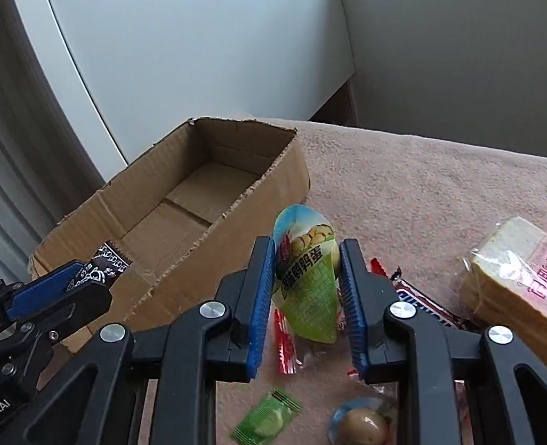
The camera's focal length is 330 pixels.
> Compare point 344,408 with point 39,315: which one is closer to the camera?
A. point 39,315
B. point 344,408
A
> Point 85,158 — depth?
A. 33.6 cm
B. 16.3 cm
A
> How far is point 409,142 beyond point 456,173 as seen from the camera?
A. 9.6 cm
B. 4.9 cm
B
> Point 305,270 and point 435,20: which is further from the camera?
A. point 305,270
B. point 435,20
B
